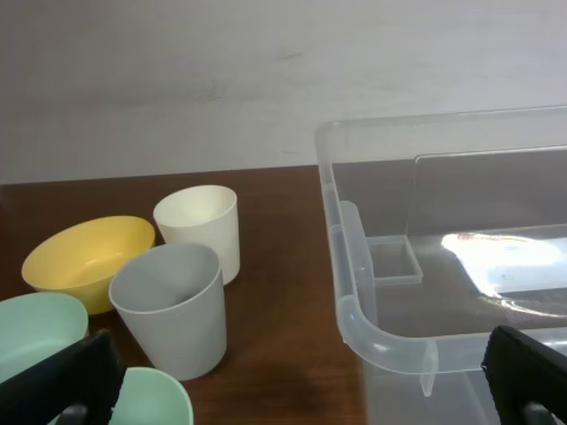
Of right or left, which half of the picture contains the part of the yellow bowl at pixel (71, 266)? Format: JSON Answer: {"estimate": "left"}
A card covers exactly one half of the image, right or left. Which half must it be if the cup is showing? Format: JSON Answer: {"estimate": "right"}
Would pulling the cup to the left bring it closer to the centre of the photo? Format: JSON Answer: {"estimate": "no"}
